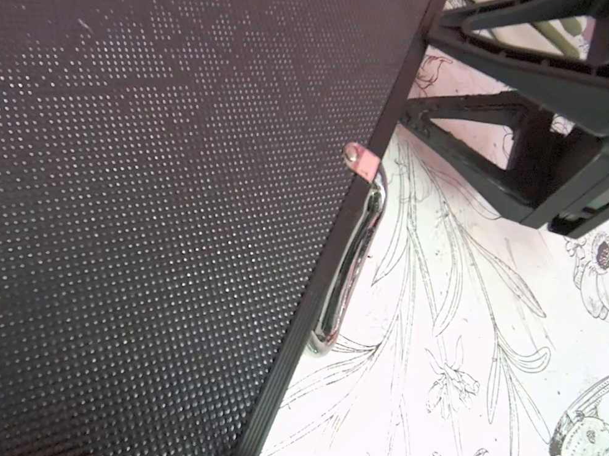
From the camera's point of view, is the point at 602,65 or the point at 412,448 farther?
the point at 412,448

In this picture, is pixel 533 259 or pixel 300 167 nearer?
pixel 300 167

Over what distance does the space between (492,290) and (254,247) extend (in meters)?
0.195

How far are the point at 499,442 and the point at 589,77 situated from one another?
0.173 metres

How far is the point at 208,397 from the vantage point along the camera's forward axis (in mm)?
108

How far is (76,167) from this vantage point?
0.107 m

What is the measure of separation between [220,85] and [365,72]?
0.065m

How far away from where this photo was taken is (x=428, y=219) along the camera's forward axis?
0.863 ft

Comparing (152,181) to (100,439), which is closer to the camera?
(100,439)

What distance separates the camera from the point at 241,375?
0.376 feet

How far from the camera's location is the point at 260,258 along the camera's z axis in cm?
12.8

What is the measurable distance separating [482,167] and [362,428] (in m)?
0.143

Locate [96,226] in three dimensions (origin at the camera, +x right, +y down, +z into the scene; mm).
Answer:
(-58, -1, 105)

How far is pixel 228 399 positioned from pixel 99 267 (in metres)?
0.049

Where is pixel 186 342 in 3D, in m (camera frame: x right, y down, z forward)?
(-0.033, 0.030, 0.109)

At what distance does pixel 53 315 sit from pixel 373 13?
0.561ft

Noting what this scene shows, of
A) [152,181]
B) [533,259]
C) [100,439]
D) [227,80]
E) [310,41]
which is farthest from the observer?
[533,259]

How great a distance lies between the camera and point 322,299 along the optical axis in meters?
0.136

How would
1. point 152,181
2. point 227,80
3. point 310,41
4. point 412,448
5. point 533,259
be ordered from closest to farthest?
1. point 152,181
2. point 227,80
3. point 310,41
4. point 412,448
5. point 533,259

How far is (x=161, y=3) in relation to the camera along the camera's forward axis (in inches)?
5.44

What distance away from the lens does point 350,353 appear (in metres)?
0.208

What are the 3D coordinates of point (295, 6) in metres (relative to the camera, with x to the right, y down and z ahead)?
(-0.006, -0.082, 0.171)

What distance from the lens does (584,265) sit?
0.332 m
